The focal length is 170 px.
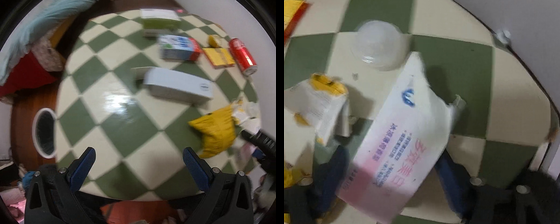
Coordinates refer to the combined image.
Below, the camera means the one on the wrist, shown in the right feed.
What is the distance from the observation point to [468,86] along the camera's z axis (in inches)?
5.35

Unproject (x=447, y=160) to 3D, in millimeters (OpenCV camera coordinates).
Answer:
(17, 30, 101)

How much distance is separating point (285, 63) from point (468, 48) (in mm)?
205

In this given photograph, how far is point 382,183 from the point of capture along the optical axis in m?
0.094

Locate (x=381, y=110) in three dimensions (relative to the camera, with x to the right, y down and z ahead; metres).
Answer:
(-0.024, -0.001, 0.099)

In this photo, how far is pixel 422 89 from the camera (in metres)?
0.103

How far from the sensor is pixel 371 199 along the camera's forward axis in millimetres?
93

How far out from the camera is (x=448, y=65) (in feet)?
0.451

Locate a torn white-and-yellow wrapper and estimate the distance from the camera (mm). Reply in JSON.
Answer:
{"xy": [322, 103], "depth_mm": 123}

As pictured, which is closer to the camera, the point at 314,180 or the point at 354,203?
the point at 314,180

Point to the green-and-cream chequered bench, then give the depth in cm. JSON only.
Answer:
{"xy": [467, 63], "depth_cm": 13.7}

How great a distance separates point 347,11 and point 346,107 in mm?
111

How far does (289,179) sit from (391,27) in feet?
0.532

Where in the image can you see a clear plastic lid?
(378, 46)

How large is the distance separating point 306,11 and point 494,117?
0.245 meters

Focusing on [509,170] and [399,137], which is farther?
[509,170]

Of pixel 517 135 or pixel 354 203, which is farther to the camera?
pixel 517 135

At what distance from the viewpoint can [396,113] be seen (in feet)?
0.328

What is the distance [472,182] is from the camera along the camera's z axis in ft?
0.278

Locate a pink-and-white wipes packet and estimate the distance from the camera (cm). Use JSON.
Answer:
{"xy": [402, 138], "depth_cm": 9.8}

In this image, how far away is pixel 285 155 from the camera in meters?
0.136
